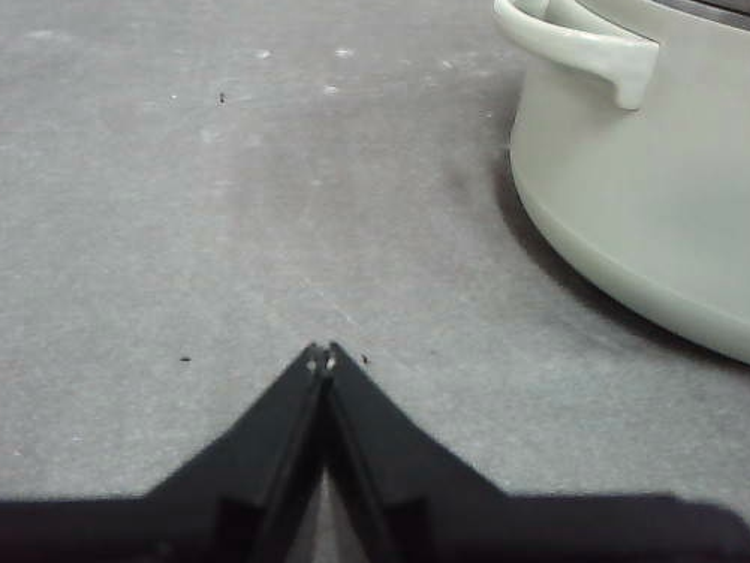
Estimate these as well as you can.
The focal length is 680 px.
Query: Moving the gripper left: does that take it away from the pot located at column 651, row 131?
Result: yep
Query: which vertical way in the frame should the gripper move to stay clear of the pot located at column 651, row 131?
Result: down
